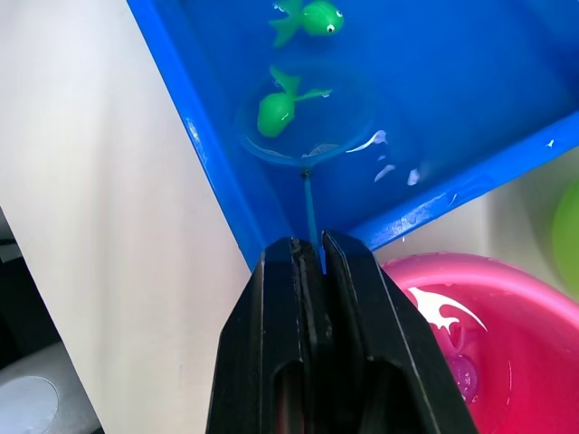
1. Tell me the distance between the camera and point (476, 286).
The depth is 0.124 metres.
2. Tell me the distance between the camera and point (536, 236).
The depth is 0.187 metres.
3. Tell me the distance between the camera and point (389, 307).
The depth is 0.063 metres.
4. Tell me the distance between the camera and point (216, 268).
The depth is 0.204 metres.
5. Tell me the distance between the camera and point (444, 207).
The depth is 0.122 metres.
6. Tell me the distance between the camera and point (72, 310).
The depth is 0.211 metres.
